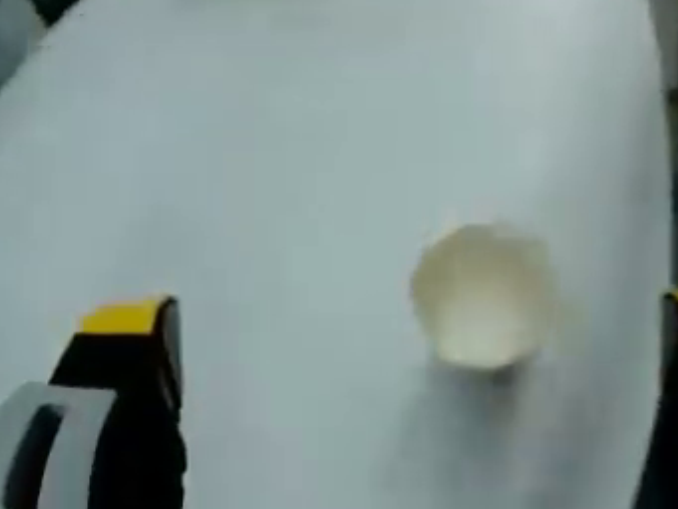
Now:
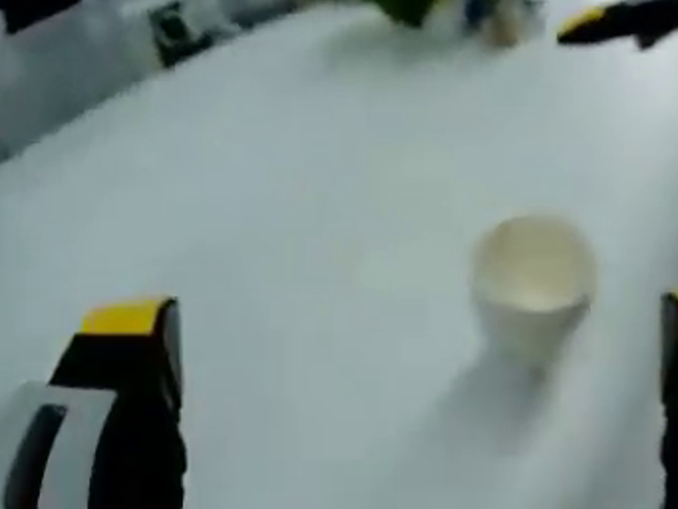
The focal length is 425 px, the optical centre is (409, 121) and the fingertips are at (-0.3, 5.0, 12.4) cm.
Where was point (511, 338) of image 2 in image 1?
[471, 372]
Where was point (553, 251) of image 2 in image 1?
[501, 267]
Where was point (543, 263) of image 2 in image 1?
[492, 286]
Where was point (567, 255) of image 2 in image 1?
[518, 270]
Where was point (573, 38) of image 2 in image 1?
out of view
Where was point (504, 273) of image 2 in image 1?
[447, 309]
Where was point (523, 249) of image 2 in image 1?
[465, 271]
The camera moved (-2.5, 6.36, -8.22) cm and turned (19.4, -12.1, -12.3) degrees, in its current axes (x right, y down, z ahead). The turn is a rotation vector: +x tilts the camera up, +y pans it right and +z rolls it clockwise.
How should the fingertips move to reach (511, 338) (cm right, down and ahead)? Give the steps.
In image 1: (471, 372)
Lens distortion: large, but it has little effect on this depth
With the camera's turn undone = (471, 372) rotated by (-19.4, 12.1, 12.3) degrees = (508, 673)
Shift in y = 673 - 338 = 335 px
Pixels from centre = 673 - 121 = 552 px
Depth = (focal length * move down - pixels from centre * move ahead) / shift = (425 * 6.36 - 552 * (-8.22)) / 335 = (2703 - (-4537.44)) / 335 = 7240.44 / 335 = 21.6 cm
Right of the camera ≈ 5.8 cm
Down from the camera ≈ 12.4 cm
From the fingertips = (right, down, depth) - fingertips = (5.8, 12.4, 21.6) - (-0.3, 5.0, 12.4) = (6.1, 7.4, 9.2) cm
Between the fingers? no
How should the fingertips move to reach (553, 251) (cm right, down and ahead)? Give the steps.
In image 1: (501, 267)
Lens distortion: large, but it has little effect on this depth
With the camera's turn undone = (501, 267) rotated by (-19.4, 12.1, 12.3) degrees = (571, 512)
Shift in y = 512 - 251 = 261 px
Pixels from centre = 512 - 121 = 391 px
Depth = (focal length * move down - pixels from centre * move ahead) / shift = (425 * 6.36 - 391 * (-8.22)) / 261 = (2703 - (-3214.02)) / 261 = 5917.02 / 261 = 22.7 cm
Right of the camera ≈ 8.3 cm
Down from the camera ≈ 7.5 cm
From the fingertips = (right, down, depth) - fingertips = (8.3, 7.5, 22.7) - (-0.3, 5.0, 12.4) = (8.6, 2.5, 10.3) cm
Between the fingers? no
